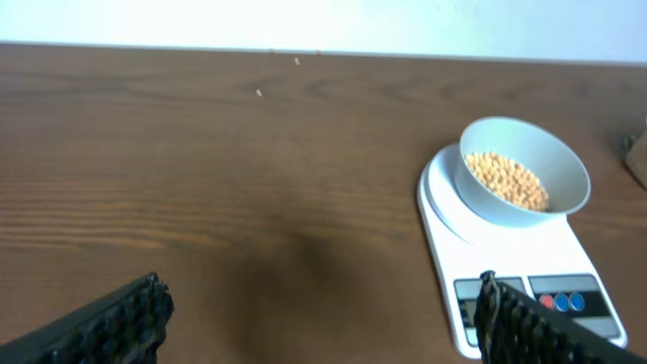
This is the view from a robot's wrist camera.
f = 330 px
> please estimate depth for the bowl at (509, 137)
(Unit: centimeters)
About 34.5 cm.
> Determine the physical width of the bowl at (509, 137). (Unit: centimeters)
About 11.7 cm.
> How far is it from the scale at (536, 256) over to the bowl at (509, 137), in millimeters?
About 124 mm.
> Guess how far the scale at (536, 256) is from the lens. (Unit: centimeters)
About 31.1 cm.
